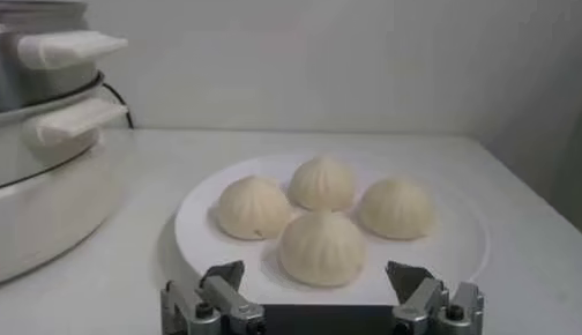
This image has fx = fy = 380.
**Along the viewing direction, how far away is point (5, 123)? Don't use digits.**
twenty-nine centimetres

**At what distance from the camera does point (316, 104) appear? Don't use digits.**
sixty-seven centimetres

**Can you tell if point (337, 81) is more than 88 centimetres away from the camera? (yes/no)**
no

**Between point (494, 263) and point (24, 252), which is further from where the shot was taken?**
point (494, 263)

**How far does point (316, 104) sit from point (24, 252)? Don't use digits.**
forty-eight centimetres

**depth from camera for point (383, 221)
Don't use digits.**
thirty-seven centimetres

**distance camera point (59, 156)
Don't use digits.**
thirty-four centimetres

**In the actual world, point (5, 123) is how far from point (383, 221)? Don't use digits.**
thirty-three centimetres

